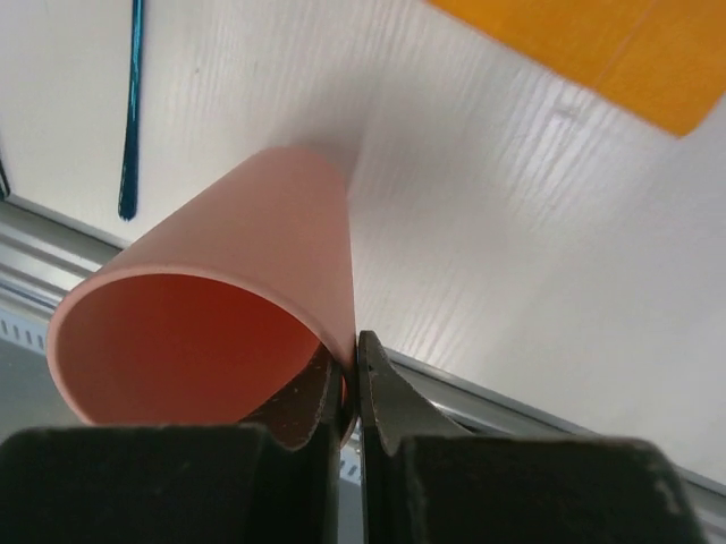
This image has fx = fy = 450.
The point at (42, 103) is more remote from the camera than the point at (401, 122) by 34 mm.
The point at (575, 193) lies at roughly 222 mm from the camera.
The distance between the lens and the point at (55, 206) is 297 mm.
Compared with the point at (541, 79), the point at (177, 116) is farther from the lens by 46 mm.
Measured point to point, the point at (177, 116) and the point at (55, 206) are 125 mm apart.
